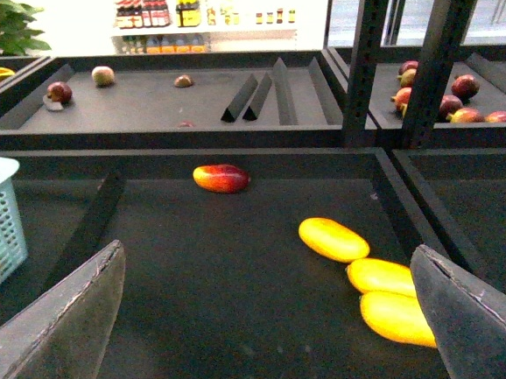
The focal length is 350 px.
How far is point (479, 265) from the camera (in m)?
0.52
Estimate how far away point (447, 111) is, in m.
1.01
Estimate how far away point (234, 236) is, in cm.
67.9
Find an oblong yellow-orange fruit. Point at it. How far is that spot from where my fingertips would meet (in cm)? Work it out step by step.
Where the fingertips would meet: at (266, 255), depth ≈ 10.0 cm
Oblong yellow-orange fruit: at (331, 239), depth ≈ 60.3 cm
Forward = object depth - fingertip depth = 60.3 - 10.0 = 50.3 cm
Right of the fingertips ≈ 15.1 cm
Down from the fingertips ≈ 8.5 cm
Straight-line distance = √(forward² + right² + down²) = √(50.3² + 15.1² + 8.5²) = 53.2 cm
